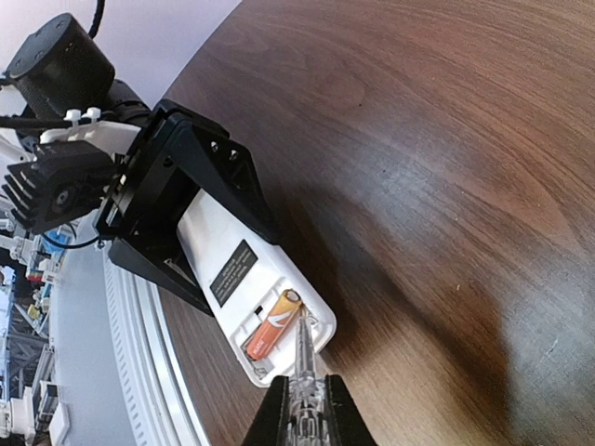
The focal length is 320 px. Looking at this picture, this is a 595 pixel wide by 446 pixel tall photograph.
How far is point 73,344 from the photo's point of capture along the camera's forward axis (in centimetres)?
45.3

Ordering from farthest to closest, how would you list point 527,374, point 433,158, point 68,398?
point 68,398 → point 433,158 → point 527,374

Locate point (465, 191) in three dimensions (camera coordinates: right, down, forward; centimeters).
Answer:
(8.8, -1.6, 15.5)

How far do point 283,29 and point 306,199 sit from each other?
0.251 meters

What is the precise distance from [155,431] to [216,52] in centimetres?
51.8

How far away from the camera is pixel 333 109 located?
9.30 inches

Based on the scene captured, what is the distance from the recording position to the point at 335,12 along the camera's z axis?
286 mm

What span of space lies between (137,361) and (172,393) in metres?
0.080

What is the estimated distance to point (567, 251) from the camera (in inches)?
4.41

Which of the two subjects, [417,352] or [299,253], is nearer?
[417,352]

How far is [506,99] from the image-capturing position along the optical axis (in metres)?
0.152

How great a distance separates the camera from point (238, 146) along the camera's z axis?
0.191 metres

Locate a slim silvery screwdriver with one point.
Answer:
(302,357)

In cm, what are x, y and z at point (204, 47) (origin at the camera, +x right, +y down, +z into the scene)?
(-17.6, -31.3, 49.4)

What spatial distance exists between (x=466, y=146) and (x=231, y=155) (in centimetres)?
13.9

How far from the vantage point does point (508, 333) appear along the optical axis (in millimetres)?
119

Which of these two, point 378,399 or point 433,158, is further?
point 433,158

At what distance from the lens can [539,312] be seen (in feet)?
0.369
